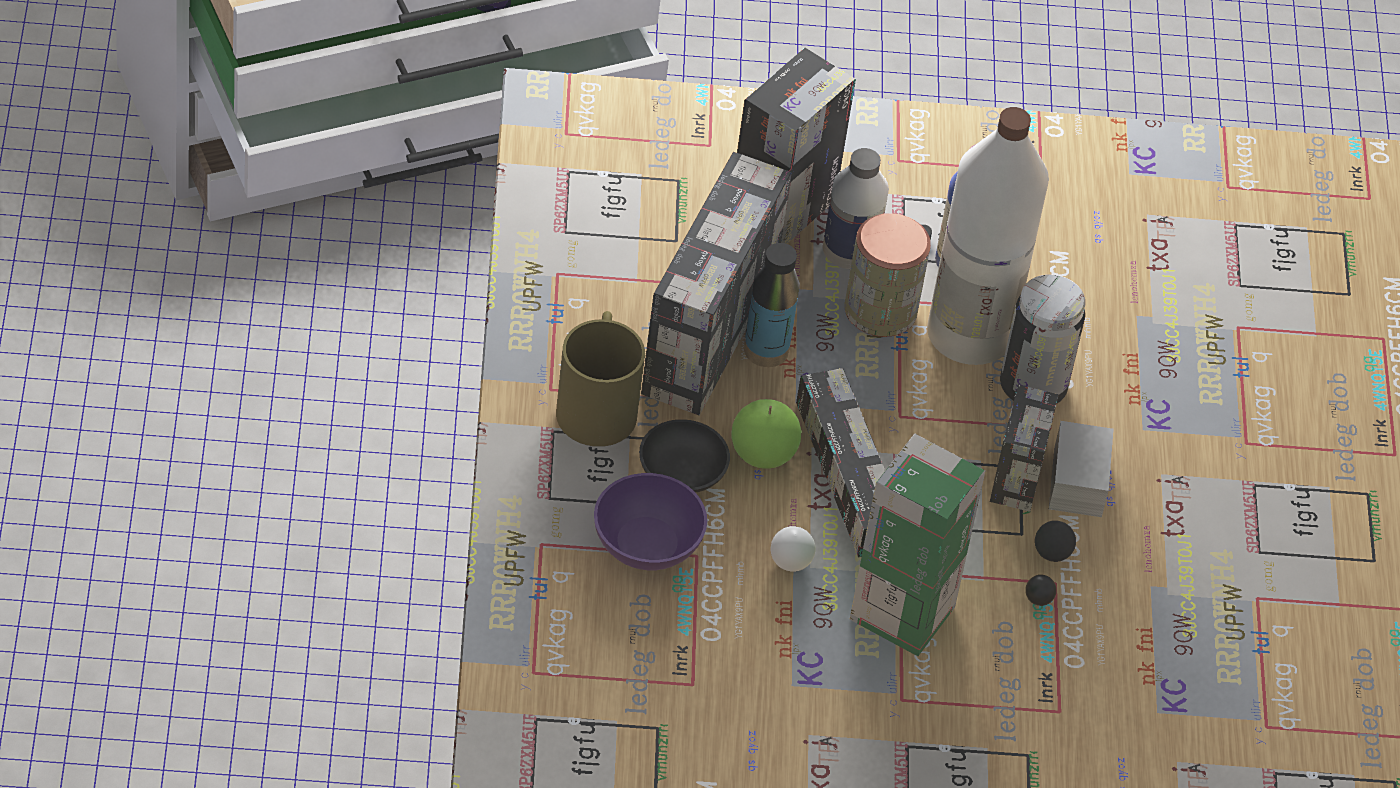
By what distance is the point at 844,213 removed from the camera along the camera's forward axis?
442.3 cm

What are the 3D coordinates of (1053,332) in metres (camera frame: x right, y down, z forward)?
(0.343, -0.060, 4.293)

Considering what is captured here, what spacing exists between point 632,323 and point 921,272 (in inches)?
11.53

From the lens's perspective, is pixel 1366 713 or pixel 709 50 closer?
pixel 1366 713

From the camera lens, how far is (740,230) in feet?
14.093

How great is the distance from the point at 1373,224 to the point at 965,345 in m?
0.493

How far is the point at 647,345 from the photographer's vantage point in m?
4.292

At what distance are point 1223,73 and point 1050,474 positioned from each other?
1.772m

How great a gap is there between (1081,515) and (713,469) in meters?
0.361

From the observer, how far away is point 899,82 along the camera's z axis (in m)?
5.921

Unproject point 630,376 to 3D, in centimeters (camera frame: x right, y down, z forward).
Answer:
(-6.7, -1.7, 423.6)

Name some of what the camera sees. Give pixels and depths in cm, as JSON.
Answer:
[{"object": "bottle", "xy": [988, 243], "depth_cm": 427.6}, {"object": "jar", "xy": [1044, 336], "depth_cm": 429.4}]

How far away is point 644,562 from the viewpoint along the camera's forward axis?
164.02 inches

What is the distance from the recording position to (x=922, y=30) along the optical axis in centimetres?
598.8

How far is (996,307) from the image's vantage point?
434.9 cm

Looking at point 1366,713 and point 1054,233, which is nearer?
point 1366,713

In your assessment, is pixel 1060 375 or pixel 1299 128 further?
pixel 1299 128

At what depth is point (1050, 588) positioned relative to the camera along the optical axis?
13.800 feet
